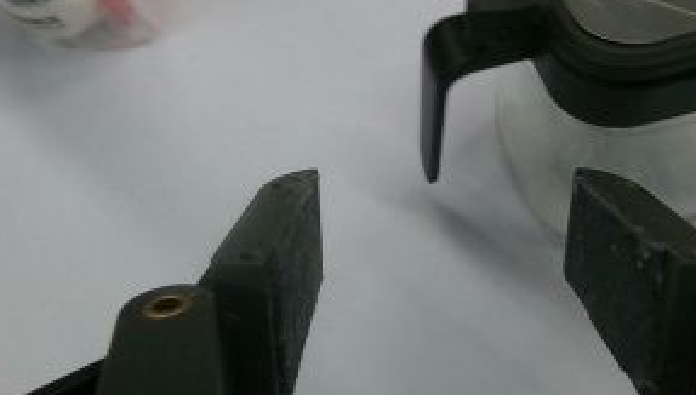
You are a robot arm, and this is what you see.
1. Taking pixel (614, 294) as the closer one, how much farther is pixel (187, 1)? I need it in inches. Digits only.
8.5
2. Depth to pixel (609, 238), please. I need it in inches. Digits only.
3.2
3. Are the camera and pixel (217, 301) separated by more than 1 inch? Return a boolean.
True
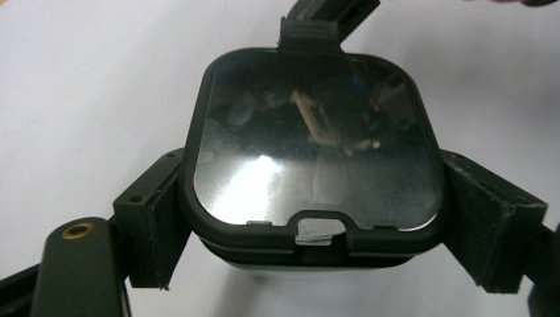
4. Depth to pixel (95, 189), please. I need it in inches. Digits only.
6.7
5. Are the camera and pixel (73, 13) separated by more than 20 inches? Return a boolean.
False
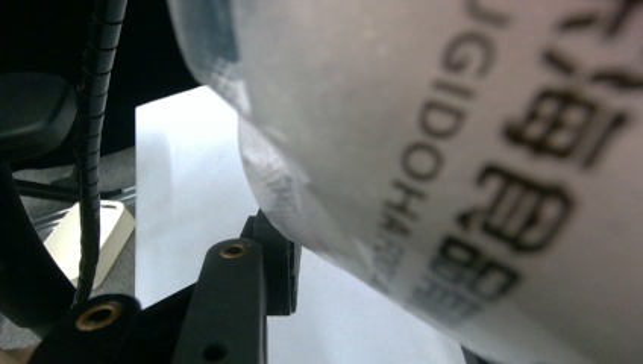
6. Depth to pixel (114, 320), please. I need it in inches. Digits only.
2.5
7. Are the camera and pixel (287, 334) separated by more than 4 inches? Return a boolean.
True
